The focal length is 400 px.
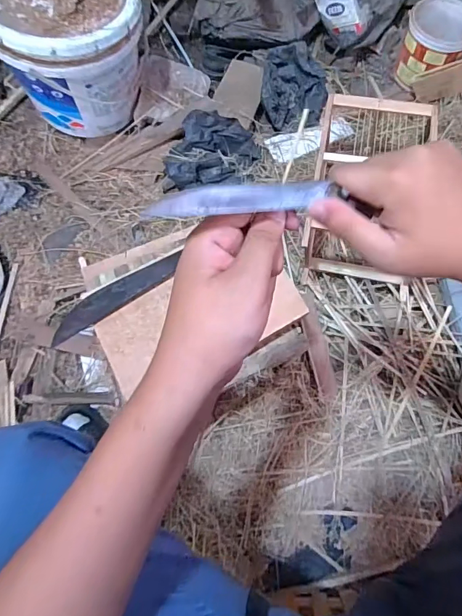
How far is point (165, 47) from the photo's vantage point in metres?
1.08

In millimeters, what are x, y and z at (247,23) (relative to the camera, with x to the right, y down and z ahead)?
(41, -779, 980)

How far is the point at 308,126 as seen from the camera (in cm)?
94.7

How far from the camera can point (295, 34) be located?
98.6cm

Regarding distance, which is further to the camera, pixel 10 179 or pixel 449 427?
pixel 10 179

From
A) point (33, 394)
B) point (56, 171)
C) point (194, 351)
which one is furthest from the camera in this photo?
point (56, 171)

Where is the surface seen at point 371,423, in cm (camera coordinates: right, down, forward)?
(28.2, 21.6, 82.5)

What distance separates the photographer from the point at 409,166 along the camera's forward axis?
232mm

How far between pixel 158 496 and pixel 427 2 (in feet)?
4.00

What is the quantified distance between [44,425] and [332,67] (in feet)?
3.54

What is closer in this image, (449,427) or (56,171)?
(449,427)

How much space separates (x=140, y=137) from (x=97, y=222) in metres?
0.24

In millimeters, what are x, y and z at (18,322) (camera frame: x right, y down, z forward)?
(-430, 13, 937)

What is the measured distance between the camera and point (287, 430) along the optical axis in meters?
0.83

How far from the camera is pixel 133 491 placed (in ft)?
0.88

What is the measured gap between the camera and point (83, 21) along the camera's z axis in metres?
0.71

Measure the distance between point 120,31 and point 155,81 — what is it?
26.4cm

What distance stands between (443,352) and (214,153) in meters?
0.69

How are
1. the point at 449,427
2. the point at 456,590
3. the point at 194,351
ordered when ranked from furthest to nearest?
the point at 449,427 → the point at 456,590 → the point at 194,351

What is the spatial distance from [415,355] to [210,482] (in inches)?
17.85

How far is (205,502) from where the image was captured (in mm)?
827

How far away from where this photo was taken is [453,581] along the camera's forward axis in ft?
1.32

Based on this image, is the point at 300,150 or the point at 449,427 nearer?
the point at 449,427
